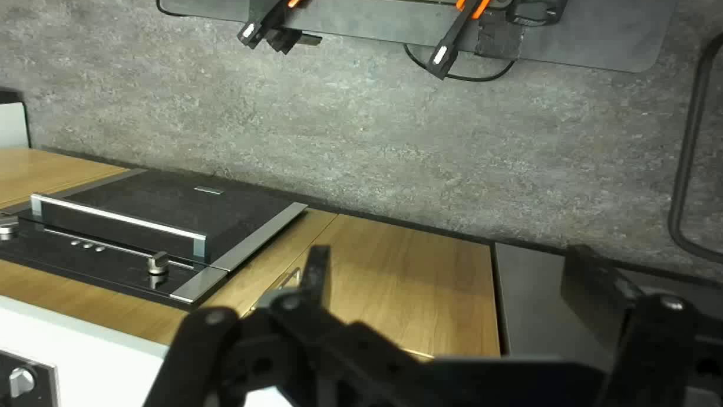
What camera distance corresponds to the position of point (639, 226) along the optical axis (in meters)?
1.239

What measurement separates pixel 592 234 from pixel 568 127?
32.8 cm

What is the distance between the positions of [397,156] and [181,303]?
2.584 ft

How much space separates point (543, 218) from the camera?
1.297 m

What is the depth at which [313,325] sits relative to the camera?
0.106m

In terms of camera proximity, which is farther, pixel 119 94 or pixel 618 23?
pixel 119 94

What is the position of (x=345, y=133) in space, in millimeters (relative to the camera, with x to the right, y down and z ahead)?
(-52, -221, 1357)

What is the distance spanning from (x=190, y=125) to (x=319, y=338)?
1526 millimetres

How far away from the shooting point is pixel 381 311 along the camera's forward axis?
32.60 inches

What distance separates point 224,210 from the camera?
3.806 feet

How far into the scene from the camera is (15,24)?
1529 mm

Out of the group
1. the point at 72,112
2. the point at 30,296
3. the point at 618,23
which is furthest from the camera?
the point at 72,112

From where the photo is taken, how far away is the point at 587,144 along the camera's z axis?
121.1 centimetres

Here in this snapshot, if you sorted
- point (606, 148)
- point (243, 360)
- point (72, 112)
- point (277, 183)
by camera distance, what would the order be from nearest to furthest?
point (243, 360), point (606, 148), point (277, 183), point (72, 112)

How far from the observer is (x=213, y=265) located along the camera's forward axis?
0.886 m

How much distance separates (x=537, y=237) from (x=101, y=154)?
61.49 inches

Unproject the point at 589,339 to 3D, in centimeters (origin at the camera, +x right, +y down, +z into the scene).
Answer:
(43.1, 25.7, 81.7)

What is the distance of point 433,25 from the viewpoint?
496 mm

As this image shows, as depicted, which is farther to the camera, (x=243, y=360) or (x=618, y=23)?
(x=618, y=23)

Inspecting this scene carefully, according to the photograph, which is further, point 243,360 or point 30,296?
point 30,296

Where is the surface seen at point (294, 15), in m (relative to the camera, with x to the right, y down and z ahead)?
(-0.083, -0.233, 0.537)

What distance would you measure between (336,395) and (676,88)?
53.16 inches

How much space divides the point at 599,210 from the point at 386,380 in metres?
1.357
